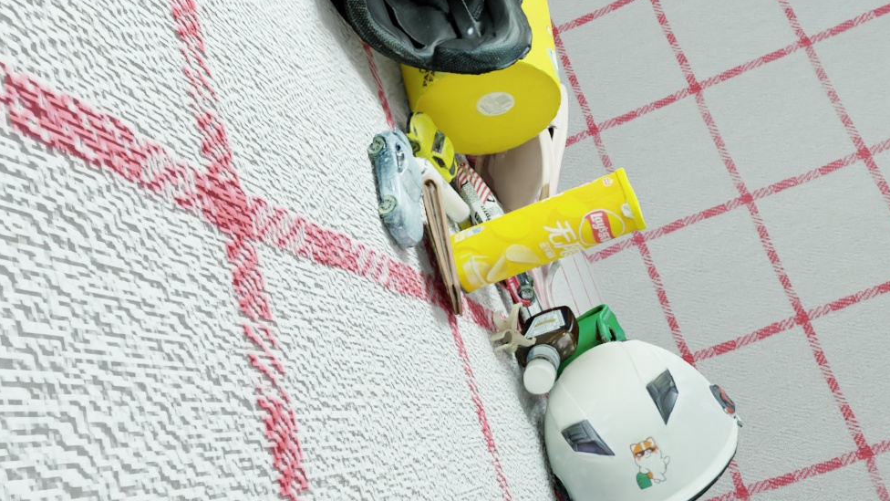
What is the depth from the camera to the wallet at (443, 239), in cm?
82.5
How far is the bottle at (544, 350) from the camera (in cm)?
105.4
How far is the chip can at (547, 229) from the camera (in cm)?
92.3
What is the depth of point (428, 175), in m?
0.903
